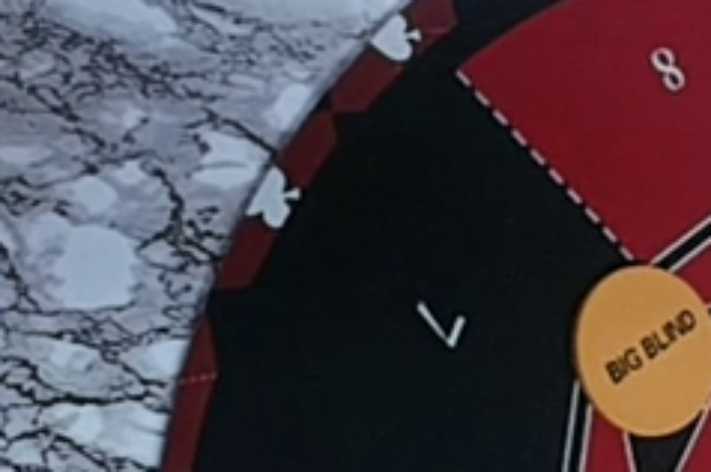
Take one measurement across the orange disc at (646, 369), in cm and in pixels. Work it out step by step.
Actual span ≈ 4.8 cm
Edge pixels: (646, 267), (646, 434)
Span in pixels = 434 - 267 = 167 px
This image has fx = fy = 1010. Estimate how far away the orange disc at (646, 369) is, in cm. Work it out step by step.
Distance = focal length · actual span / span in pixels = 1010 · 4.8 / 167 = 29.0 cm
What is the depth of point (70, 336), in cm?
22.8
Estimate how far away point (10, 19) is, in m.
0.238
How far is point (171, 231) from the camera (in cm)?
24.3
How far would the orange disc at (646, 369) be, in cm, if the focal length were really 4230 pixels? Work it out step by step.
Distance = focal length · actual span / span in pixels = 4230 · 4.8 / 167 = 121.6 cm
